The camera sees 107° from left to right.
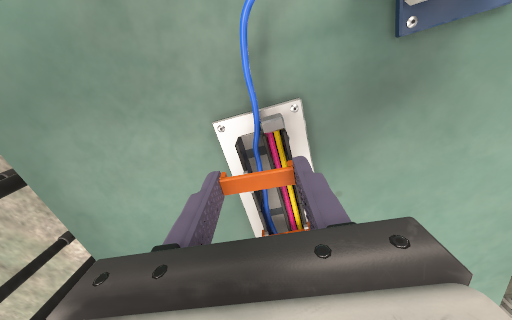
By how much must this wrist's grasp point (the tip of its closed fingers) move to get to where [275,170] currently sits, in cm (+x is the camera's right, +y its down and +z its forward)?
(1.3, -0.4, -1.4)

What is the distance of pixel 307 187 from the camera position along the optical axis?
0.106 m

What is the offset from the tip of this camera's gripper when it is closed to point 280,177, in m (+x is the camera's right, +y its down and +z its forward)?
(0.017, 0.001, -0.014)

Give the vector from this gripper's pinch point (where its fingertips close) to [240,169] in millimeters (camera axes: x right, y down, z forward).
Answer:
(-18, -1, 57)

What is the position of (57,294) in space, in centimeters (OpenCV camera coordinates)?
(-54.0, 36.6, 51.7)

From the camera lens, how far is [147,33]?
0.165 meters

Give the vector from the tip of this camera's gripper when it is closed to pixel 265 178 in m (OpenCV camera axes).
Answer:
(0.006, 0.002, -0.013)

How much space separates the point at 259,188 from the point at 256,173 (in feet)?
0.040

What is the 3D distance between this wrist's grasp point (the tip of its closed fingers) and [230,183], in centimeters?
2.4

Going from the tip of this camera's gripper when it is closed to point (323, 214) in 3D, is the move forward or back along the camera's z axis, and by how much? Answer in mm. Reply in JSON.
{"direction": "back", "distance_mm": 69}

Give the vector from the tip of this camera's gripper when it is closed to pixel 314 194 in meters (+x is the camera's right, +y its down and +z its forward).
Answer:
(0.029, 0.006, -0.054)

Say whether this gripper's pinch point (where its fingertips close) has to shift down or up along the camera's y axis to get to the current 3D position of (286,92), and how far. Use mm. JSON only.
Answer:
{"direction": "up", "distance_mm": 76}

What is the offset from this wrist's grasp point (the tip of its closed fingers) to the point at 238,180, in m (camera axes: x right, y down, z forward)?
(-0.014, 0.003, -0.012)

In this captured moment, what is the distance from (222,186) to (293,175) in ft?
0.175

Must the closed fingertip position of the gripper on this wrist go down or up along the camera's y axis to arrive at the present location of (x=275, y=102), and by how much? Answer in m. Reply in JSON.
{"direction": "up", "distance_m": 0.068}

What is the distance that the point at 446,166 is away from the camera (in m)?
0.209

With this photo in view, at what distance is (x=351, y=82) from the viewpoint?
17.6 centimetres

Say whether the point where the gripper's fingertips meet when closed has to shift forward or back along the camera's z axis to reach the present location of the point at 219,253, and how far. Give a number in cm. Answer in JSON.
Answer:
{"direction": "back", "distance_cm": 9.1}

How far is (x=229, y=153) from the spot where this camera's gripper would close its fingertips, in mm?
60
